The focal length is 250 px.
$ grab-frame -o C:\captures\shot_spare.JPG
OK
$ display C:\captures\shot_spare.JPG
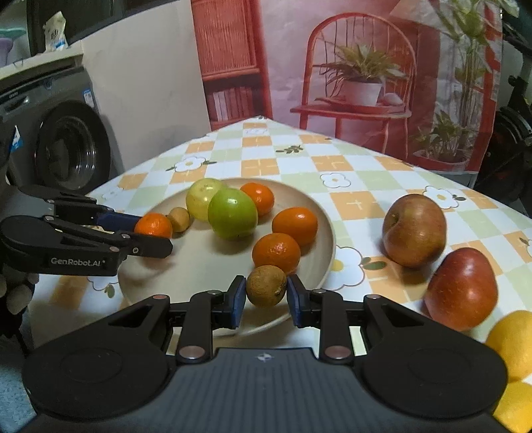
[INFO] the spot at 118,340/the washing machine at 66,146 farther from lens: washing machine at 66,146
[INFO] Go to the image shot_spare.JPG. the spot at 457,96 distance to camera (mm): 673
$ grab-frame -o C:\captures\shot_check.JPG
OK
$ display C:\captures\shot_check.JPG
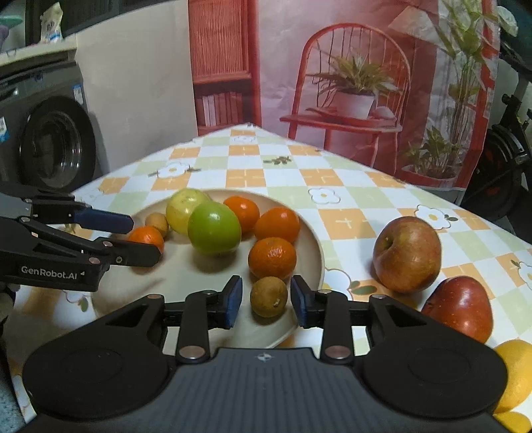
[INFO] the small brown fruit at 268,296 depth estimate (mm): 160
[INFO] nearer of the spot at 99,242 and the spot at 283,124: spot at 99,242
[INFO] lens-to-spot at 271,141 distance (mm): 475
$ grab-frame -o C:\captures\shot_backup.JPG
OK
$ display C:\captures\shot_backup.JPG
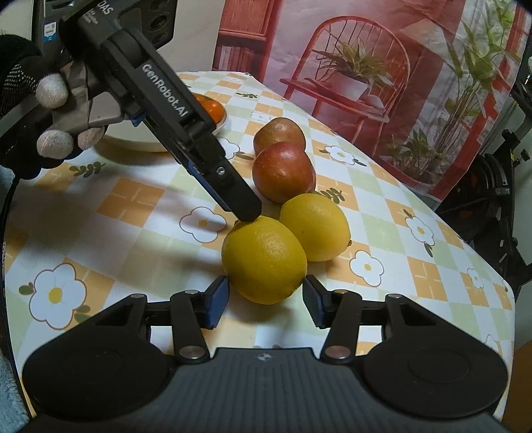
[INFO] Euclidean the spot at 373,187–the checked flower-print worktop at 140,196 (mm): 312
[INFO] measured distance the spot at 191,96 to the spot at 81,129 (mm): 95
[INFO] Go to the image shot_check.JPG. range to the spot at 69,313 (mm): 161
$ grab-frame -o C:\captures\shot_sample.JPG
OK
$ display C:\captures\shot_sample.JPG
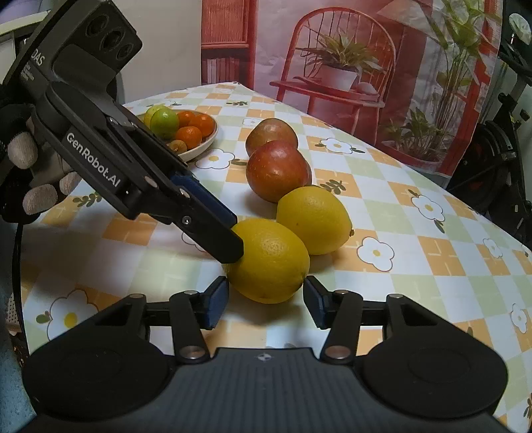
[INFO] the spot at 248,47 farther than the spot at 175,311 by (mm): 663
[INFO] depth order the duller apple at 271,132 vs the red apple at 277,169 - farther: duller apple
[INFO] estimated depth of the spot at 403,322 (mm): 64
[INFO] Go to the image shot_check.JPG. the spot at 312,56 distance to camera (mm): 631
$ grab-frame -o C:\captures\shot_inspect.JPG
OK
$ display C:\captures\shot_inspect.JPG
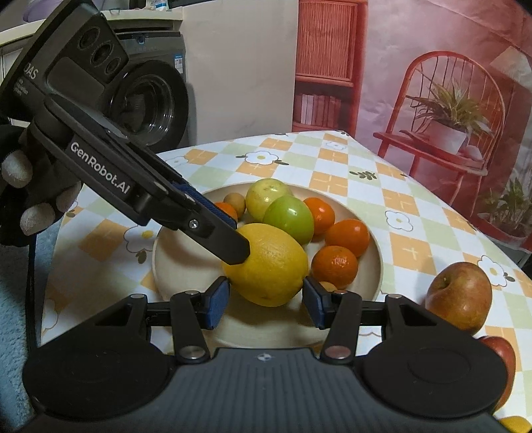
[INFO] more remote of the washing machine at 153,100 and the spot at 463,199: washing machine at 153,100
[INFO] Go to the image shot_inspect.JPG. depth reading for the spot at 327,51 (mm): 599
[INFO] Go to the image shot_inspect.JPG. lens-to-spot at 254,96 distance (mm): 1070
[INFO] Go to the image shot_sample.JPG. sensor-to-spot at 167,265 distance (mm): 193
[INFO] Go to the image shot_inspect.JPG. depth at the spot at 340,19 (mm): 523
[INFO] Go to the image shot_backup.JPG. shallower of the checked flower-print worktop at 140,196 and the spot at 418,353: spot at 418,353
